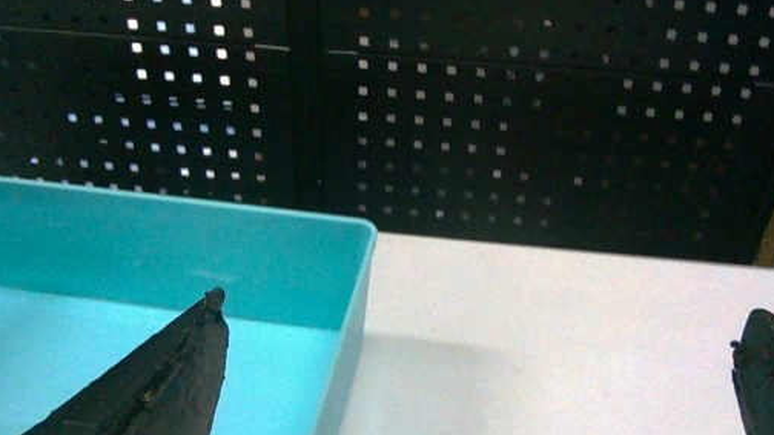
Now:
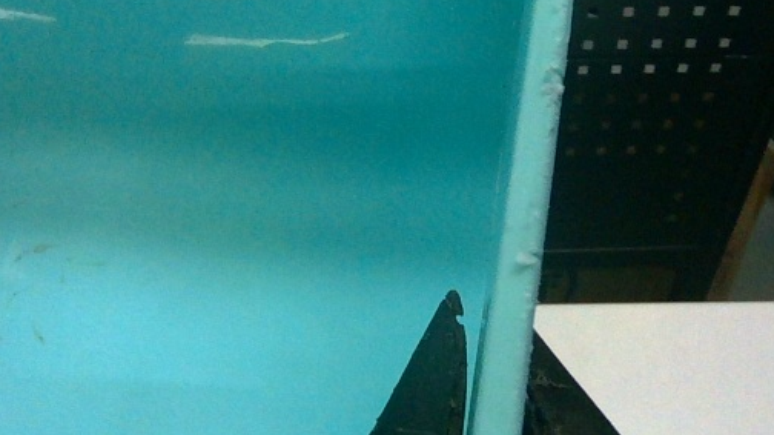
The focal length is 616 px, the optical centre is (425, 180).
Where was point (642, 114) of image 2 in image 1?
[676, 129]
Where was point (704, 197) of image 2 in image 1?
[727, 217]
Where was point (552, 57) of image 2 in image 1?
moved
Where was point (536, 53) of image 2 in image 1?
moved
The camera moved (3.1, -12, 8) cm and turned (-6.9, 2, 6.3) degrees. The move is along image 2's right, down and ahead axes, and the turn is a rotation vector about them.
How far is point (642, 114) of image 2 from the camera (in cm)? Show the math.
Same point in image 1: (676, 129)
Lens distortion: small
Corrected for the turn = (676, 129) rotated by (6.9, -2, -6.3) degrees = (645, 28)
Disparity in y = 28 - 114 = -86 px
Pixels from centre = 28 - 180 = -152 px
Depth = (focal length * move down - pixels from centre * move ahead) / disparity = (616 * (-12) - (-152) * 8) / (-86) = (-7392 - (-1216)) / (-86) = -6176 / (-86) = 71.8 cm
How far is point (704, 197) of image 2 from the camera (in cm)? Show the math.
Same point in image 1: (727, 217)
Lens distortion: small
Corrected for the turn = (727, 217) rotated by (6.9, -2, -6.3) degrees = (700, 111)
Disparity in y = 111 - 197 = -86 px
Pixels from centre = 111 - 180 = -69 px
Depth = (focal length * move down - pixels from centre * move ahead) / disparity = (616 * (-12) - (-69) * 8) / (-86) = (-7392 - (-552)) / (-86) = -6840 / (-86) = 79.5 cm
